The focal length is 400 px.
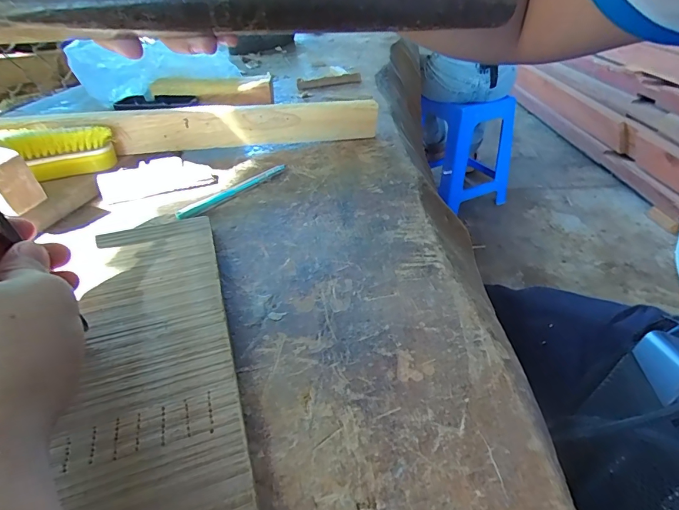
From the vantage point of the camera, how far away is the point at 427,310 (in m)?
0.255

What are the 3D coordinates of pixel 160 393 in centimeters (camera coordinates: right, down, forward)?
(-8.6, 6.7, 19.2)

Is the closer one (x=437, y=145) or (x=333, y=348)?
(x=333, y=348)

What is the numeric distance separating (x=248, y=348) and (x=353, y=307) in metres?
0.071

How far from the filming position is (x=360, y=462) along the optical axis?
17.8 centimetres

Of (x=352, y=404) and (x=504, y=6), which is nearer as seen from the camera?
(x=352, y=404)

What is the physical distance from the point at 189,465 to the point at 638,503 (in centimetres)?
27.9

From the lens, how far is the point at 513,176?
188.0 cm

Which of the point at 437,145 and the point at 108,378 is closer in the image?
the point at 108,378

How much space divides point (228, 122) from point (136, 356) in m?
0.304

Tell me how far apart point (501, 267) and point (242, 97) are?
3.597 ft

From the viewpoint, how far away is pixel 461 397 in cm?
20.4

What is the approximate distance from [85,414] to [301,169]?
0.306 m

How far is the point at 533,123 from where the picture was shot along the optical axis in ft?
7.417

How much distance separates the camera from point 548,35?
1.034ft

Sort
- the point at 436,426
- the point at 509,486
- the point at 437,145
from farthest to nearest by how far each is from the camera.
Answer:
the point at 437,145 → the point at 436,426 → the point at 509,486

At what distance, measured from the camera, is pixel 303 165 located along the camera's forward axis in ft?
1.431

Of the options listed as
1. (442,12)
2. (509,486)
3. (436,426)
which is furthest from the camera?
(442,12)

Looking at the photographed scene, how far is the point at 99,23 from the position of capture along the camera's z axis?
0.607 feet

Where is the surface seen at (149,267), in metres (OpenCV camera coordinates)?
(-0.129, 0.009, 0.271)

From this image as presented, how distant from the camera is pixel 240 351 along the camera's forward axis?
22.9cm

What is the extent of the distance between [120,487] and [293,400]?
0.080 m

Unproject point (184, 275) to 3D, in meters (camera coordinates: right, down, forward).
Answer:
(-0.103, 0.014, 0.264)
